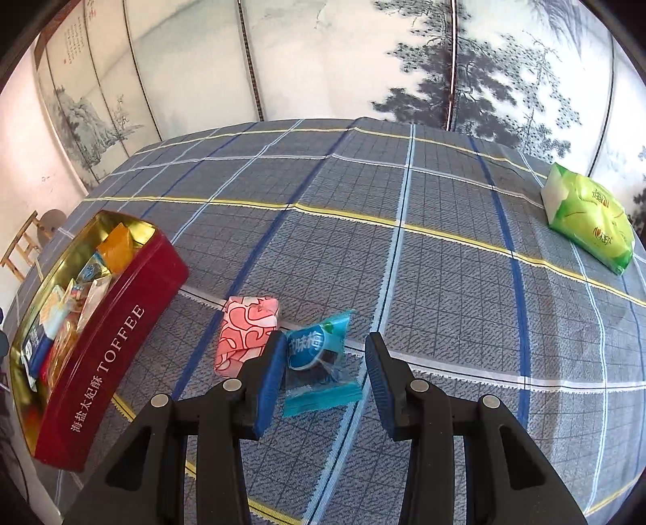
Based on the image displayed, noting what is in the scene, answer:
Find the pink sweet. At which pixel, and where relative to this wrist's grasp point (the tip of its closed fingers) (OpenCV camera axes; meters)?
(246, 331), offset (-0.041, -0.007, -0.007)

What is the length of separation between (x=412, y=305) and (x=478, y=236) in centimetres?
9.8

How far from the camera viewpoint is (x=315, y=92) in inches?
19.30

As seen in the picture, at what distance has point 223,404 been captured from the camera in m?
0.07

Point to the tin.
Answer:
(117,360)

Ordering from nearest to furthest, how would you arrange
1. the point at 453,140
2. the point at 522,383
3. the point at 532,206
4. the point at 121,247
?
1. the point at 522,383
2. the point at 121,247
3. the point at 532,206
4. the point at 453,140

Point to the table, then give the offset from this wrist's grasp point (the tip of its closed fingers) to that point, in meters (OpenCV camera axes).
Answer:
(444, 283), offset (0.082, -0.030, 0.029)

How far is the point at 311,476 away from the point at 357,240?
162 millimetres

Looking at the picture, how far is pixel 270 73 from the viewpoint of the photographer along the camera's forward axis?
472 mm

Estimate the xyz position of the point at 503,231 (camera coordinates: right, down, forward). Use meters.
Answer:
(0.166, -0.039, 0.184)

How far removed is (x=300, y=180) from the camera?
25.6 cm

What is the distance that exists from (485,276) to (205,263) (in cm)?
22.3

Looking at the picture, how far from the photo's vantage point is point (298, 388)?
0.10 meters

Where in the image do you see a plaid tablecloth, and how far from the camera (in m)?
(444,250), 0.175 m

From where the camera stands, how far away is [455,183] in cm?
23.4

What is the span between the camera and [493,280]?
0.15 meters

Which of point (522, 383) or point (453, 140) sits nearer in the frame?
point (522, 383)

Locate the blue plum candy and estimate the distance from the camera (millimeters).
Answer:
[317, 355], 102 millimeters

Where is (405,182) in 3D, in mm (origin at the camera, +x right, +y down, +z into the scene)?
(86, -96, 238)

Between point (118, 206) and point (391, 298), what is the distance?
44.0 centimetres

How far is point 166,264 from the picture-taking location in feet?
0.52

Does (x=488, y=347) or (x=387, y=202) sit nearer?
(x=488, y=347)
